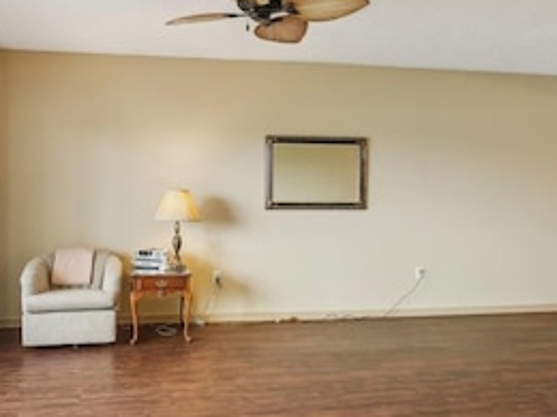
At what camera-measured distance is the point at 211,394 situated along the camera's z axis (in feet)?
11.5

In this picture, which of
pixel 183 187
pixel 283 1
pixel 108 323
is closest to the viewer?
pixel 283 1

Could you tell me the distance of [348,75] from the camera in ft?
19.2

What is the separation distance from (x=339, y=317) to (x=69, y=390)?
9.70 feet

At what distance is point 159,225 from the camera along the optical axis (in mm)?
5540

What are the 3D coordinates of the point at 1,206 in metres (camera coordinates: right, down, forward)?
(-2.62, -0.02, 5.29)

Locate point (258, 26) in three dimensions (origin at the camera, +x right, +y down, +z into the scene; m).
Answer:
(-0.12, -1.10, 3.38)

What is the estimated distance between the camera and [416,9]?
4.12 metres

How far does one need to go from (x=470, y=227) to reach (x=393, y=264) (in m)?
0.96

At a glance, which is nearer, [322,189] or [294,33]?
[294,33]

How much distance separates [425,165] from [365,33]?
185 cm

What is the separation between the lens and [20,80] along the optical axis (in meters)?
5.31

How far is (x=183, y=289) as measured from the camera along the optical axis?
5020 mm

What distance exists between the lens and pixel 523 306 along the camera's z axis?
243 inches

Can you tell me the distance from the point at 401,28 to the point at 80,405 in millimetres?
3654

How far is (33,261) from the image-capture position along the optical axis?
4788 mm

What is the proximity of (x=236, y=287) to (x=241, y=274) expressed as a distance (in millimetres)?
135

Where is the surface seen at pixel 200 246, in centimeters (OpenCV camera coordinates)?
(-78, 38, 558)

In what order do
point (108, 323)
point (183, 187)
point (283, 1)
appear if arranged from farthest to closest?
point (183, 187), point (108, 323), point (283, 1)

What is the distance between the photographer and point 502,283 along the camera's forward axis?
20.1 ft

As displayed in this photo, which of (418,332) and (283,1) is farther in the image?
(418,332)

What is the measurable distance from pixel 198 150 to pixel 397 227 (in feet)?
7.32
